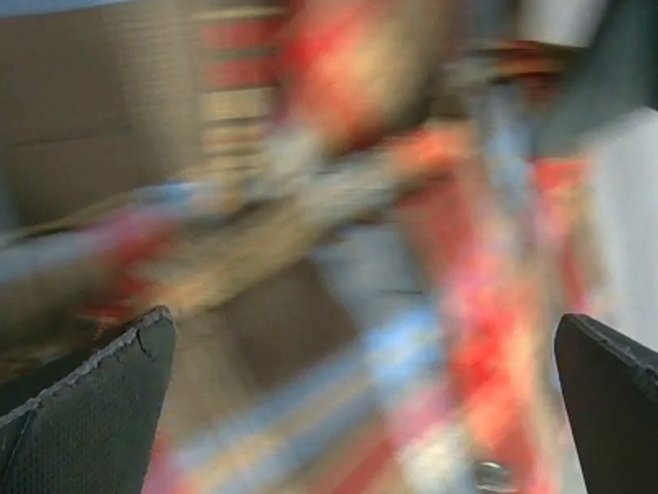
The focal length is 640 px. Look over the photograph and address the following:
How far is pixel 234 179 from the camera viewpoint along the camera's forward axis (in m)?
0.166

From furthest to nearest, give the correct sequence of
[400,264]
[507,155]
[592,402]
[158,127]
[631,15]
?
[507,155], [631,15], [400,264], [158,127], [592,402]

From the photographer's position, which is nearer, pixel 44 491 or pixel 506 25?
pixel 44 491

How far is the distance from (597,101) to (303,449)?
0.548ft

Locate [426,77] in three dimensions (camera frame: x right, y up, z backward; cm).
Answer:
(3.4, 5.9, -21.9)

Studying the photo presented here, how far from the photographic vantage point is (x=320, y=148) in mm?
181

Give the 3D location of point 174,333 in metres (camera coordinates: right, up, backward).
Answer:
(-0.036, -0.020, -0.152)

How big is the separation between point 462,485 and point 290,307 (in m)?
0.104

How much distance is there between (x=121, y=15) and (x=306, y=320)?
87mm

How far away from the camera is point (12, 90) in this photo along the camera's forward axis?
0.419ft

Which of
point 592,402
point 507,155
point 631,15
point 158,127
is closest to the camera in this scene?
point 592,402

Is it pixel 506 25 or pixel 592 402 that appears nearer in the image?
pixel 592 402

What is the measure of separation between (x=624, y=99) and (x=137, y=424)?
213mm

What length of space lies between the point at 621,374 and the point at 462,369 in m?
0.110

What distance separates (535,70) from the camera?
289mm

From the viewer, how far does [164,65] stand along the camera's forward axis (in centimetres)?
14.9

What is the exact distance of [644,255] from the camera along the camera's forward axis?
1.619 feet

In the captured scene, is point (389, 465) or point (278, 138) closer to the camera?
point (278, 138)

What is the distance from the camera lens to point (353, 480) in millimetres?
187

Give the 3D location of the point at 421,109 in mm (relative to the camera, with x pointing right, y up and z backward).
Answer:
(32, 47, -215)

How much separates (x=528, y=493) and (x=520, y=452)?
0.019m

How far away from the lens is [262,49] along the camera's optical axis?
166 millimetres

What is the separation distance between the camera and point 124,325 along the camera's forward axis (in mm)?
139
